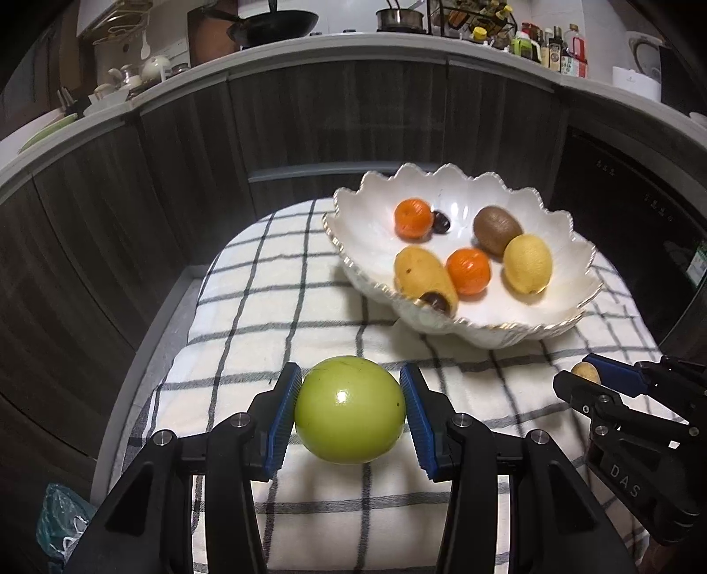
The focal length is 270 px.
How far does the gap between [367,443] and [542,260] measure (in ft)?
0.754

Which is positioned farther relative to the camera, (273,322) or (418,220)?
(418,220)

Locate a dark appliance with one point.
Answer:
(640, 213)

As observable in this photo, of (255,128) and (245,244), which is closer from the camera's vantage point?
(245,244)

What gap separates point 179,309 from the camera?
0.944 metres

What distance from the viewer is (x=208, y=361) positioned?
21.4 centimetres

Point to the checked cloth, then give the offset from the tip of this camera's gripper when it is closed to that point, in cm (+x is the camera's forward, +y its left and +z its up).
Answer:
[264,319], offset (11.7, 8.1, 1.6)

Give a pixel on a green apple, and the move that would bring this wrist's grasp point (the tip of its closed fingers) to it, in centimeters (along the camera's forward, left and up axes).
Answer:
(350, 409), offset (-3.8, 0.0, -0.5)

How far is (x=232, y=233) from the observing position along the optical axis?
894mm

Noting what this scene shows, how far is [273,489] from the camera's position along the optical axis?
141 mm

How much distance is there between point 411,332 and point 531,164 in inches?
32.26

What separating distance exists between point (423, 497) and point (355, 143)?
0.785m

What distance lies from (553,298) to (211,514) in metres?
0.302

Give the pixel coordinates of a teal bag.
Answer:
(61, 526)

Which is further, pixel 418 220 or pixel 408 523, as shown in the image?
pixel 418 220

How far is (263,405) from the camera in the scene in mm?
82

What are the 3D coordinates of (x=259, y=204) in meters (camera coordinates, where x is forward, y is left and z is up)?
(0.815, 0.296, 0.312)

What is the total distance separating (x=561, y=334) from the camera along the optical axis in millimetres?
212

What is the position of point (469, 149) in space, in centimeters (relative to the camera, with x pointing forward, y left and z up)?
(65.6, -35.1, 44.3)

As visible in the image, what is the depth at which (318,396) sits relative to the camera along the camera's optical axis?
9.7 cm

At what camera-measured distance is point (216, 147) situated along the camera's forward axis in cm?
66.2

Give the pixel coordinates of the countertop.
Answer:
(398, 40)
